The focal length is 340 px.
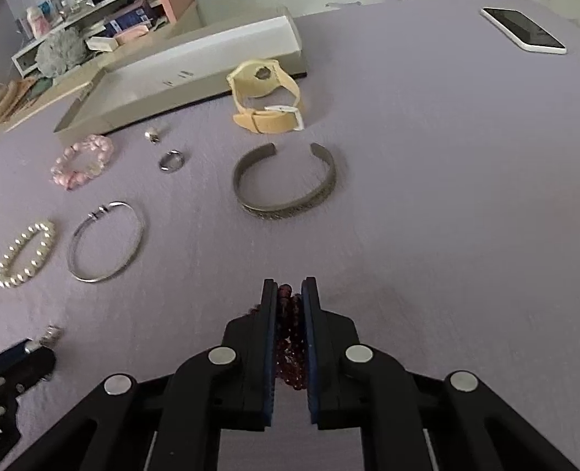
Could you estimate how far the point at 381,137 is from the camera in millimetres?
227

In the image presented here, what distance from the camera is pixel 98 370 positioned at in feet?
0.531

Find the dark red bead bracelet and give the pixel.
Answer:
(289, 345)

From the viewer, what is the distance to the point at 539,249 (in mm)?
150

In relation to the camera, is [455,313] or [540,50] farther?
[540,50]

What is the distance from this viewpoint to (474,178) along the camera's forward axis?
0.188m

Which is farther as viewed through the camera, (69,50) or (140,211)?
(69,50)

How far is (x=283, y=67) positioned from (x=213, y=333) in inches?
9.55

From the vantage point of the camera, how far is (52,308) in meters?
0.194

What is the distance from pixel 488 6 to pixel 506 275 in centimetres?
46.6

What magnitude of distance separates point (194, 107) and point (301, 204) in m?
0.184

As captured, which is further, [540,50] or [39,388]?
[540,50]

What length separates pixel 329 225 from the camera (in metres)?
0.191

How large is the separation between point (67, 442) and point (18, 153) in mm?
514

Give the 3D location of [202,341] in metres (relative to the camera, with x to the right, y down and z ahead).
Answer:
(-0.044, 0.055, 0.164)

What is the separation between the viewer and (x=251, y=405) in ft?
0.220

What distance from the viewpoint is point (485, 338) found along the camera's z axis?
0.441 feet

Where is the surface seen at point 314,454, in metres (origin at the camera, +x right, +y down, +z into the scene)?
(0.010, 0.094, 0.122)
